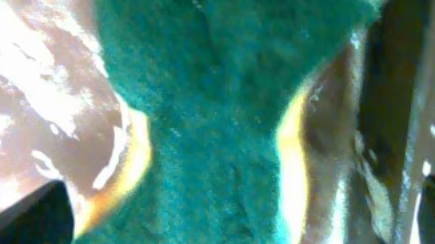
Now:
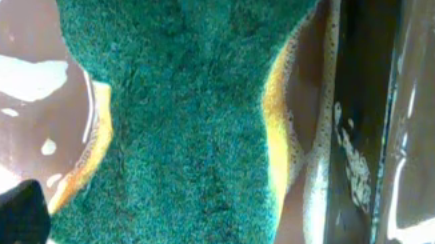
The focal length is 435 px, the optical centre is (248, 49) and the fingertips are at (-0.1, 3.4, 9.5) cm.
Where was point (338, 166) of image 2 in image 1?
[359, 195]
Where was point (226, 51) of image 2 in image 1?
[251, 86]
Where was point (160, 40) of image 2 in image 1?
[192, 74]
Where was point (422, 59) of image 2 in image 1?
out of view
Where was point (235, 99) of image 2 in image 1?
[258, 131]
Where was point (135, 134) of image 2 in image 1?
[166, 161]
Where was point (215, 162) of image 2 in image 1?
[239, 190]
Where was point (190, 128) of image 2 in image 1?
[216, 157]
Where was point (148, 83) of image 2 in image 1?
[180, 113]
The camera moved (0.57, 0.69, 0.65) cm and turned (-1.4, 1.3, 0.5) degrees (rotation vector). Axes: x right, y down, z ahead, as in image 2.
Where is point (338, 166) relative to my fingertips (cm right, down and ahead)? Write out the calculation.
In image 1: (359, 195)
Lens distortion: small
With the camera's turn undone = (359, 195) rotated by (1.4, -1.3, -0.5) degrees = (349, 182)
Disparity in y = 182 - 166 = 16 px
Pixels from centre = 182 - 49 = 133 px
Depth = (focal length · move down - pixels from centre · move ahead) / disparity = (435 · 0.69 - 133 · 0.65) / 16 = (300.15 - 86.45) / 16 = 213.7 / 16 = 13.4 cm
Right of the camera = (x - centre x) · depth / focal length = (338 - 248) · 13.4 / 435 = 2.8 cm
Down from the camera = (y - centre y) · depth / focal length = (166 - 49) · 13.4 / 435 = 3.6 cm
Offset = (right, down, depth) - fingertips = (2.8, 3.6, 13.4) - (-0.1, 3.4, 9.5) = (2.9, 0.2, 3.9) cm
If I closed now, would that point be between the fingertips? no
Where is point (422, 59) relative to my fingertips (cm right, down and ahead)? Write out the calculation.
In image 1: out of view, so can't triangulate
Depth by eye ≈ 13.4 cm
Right of the camera = (x - centre x) · depth / focal length = (422 - 248) · 13.4 / 435 = 5.4 cm
Down from the camera = (y - centre y) · depth / focal length = (59 - 49) · 13.4 / 435 = 0.3 cm
Offset = (right, down, depth) - fingertips = (5.4, 0.3, 13.4) - (-0.1, 3.4, 9.5) = (5.5, -3.1, 3.9) cm
If I closed now, would that point be between the fingertips? no
